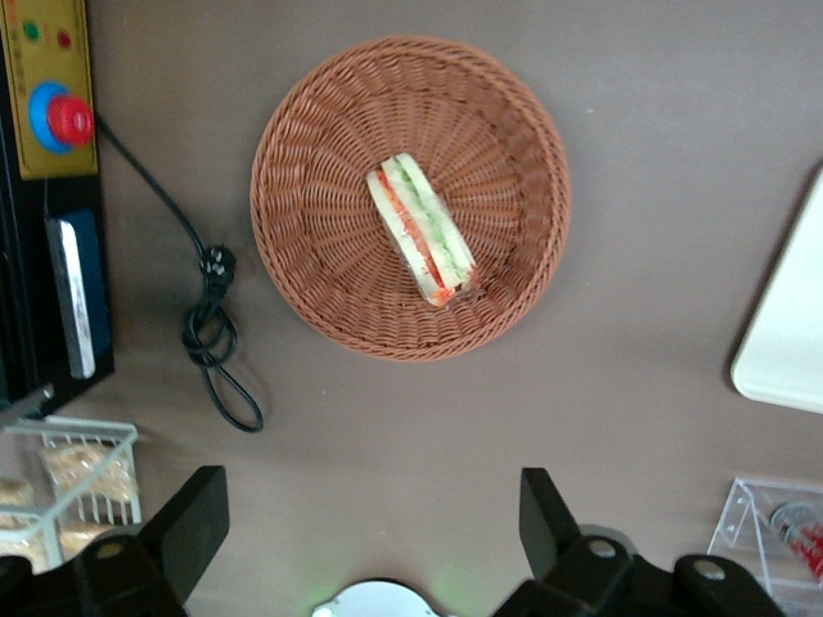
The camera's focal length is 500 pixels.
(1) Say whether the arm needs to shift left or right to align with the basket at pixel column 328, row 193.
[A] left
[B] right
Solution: A
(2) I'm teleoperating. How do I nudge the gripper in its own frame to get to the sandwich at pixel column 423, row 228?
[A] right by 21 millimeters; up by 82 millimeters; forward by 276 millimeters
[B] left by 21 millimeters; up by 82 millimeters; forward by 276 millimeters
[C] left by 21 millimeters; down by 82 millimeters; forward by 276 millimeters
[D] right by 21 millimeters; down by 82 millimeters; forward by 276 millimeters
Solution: A
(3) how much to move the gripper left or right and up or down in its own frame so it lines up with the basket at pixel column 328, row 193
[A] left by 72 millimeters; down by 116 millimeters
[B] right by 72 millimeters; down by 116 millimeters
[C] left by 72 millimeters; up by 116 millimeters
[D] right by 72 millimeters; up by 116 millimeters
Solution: C
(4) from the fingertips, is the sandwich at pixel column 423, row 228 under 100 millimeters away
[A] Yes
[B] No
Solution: B
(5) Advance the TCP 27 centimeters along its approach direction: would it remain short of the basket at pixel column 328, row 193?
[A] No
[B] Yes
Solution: B
